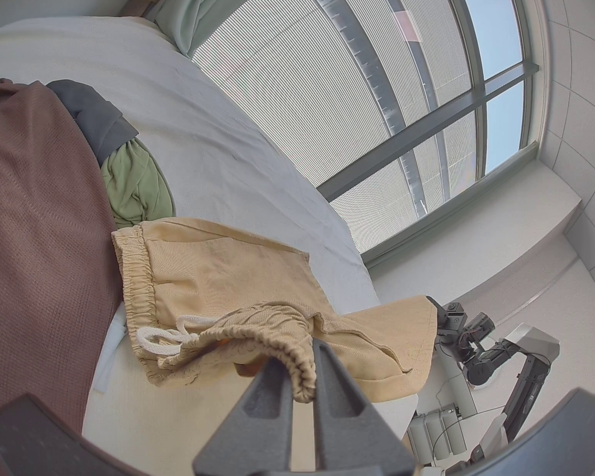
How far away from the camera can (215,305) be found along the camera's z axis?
0.721 feet

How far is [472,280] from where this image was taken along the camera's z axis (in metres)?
1.507

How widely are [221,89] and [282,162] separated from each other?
0.488m

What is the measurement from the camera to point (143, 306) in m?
0.140

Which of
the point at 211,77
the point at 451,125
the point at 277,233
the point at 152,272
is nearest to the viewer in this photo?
the point at 152,272

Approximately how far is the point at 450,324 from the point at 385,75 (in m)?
1.402

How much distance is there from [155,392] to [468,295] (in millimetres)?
2425

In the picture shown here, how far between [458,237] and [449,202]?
37.1 cm

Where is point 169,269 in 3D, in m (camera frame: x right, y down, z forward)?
(-0.131, 0.032, 0.181)

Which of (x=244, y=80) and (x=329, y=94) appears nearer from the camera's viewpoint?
(x=244, y=80)

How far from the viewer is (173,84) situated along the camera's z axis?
1.382 ft

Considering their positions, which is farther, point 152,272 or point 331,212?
point 331,212

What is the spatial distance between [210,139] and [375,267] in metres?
2.106

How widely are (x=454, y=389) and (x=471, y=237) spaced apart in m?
1.764

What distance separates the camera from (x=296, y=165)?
1401 mm

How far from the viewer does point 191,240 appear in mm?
252

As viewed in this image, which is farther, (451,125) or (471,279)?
(471,279)

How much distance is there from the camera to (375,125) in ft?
4.163

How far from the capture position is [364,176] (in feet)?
4.763

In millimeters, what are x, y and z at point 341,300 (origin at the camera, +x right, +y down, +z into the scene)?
(149, 210, 648)

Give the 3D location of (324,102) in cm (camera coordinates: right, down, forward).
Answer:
(16.4, -83.2, 107.2)

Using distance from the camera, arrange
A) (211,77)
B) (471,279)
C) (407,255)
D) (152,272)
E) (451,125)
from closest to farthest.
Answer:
(152,272)
(211,77)
(451,125)
(471,279)
(407,255)

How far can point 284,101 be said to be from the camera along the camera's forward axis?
1.021 m
